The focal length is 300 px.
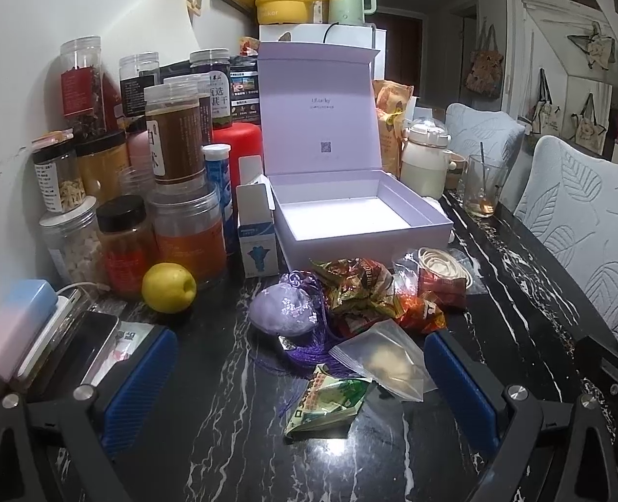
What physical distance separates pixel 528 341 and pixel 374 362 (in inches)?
7.86

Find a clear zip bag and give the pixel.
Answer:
(385, 361)

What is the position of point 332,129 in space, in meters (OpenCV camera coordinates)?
(0.044, -0.219, 0.510)

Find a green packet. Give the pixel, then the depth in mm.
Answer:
(326,405), 207 mm

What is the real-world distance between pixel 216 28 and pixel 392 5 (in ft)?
10.900

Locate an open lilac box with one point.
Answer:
(363, 224)

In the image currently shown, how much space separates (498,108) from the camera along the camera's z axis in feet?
5.734

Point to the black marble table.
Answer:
(250, 439)

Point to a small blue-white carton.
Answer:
[256, 224]

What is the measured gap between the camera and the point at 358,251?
35.0 cm

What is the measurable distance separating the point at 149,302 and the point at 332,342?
187 mm

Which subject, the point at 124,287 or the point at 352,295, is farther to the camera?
the point at 124,287

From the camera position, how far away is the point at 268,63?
462 millimetres

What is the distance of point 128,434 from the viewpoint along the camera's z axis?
0.202 ft

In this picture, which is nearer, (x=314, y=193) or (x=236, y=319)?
(x=236, y=319)

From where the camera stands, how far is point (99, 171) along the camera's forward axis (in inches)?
11.74

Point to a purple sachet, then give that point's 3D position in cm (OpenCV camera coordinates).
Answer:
(282,310), at (-2.4, 5.4, 26.8)

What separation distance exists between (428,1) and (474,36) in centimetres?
66.7

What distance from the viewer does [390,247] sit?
361 millimetres

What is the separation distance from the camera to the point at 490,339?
0.900 feet

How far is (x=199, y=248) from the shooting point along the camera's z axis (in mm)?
308

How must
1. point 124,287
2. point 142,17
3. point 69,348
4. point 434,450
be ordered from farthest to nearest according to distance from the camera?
point 142,17 > point 124,287 > point 69,348 > point 434,450

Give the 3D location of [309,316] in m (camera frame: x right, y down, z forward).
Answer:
(0.000, 0.061, 0.272)
